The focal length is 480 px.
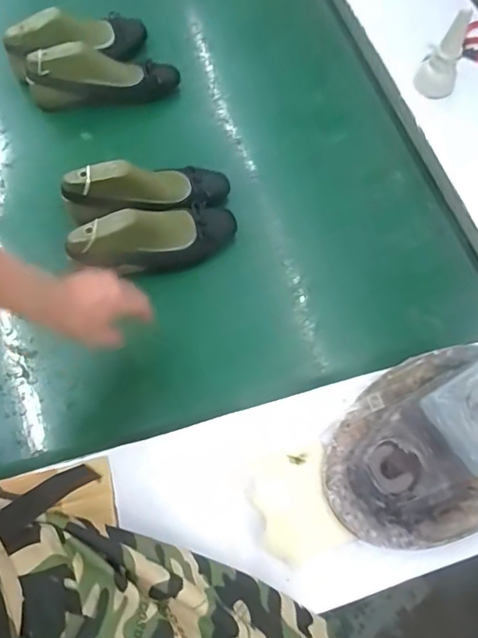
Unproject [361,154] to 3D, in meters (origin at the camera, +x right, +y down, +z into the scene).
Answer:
(0.226, -0.301, 0.902)

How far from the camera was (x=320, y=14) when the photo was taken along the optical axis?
40.97 inches

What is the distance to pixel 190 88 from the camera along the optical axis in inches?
36.69

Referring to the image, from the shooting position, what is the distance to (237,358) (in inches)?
27.57

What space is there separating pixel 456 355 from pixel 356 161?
0.428 meters

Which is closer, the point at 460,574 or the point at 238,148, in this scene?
the point at 238,148

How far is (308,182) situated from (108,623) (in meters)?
0.734

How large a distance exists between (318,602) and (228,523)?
13.4 centimetres

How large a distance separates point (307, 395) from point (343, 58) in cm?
72.2

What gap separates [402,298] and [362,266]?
0.084 meters

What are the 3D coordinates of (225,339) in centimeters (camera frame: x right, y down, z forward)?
(-2.0, 3.0, 70.5)

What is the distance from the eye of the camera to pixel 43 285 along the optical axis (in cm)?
51.7

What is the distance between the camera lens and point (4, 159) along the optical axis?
0.849 m

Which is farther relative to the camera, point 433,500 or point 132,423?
point 132,423

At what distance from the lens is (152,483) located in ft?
1.968

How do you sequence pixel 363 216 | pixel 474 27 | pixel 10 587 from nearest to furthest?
pixel 10 587 < pixel 363 216 < pixel 474 27

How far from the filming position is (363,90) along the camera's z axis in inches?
37.69

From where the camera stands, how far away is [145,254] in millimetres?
731

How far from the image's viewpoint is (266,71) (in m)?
0.950

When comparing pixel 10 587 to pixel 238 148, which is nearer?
pixel 10 587

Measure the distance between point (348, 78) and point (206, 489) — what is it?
2.671 feet

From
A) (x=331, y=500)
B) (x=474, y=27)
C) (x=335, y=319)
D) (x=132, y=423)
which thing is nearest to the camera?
(x=331, y=500)

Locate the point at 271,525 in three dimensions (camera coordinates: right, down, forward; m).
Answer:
(0.039, 0.248, 0.572)
